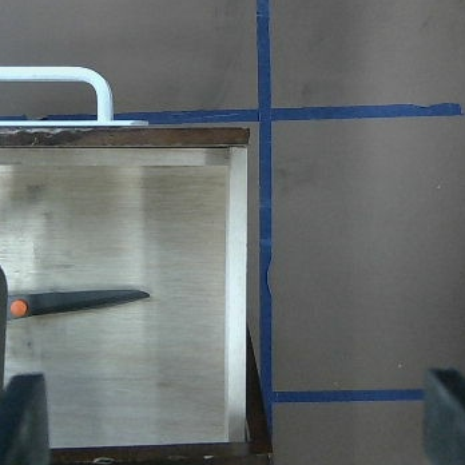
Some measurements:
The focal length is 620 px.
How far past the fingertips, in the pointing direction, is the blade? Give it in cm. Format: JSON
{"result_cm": 22.6}

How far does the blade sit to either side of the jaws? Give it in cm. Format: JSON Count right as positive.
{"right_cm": -10.5}

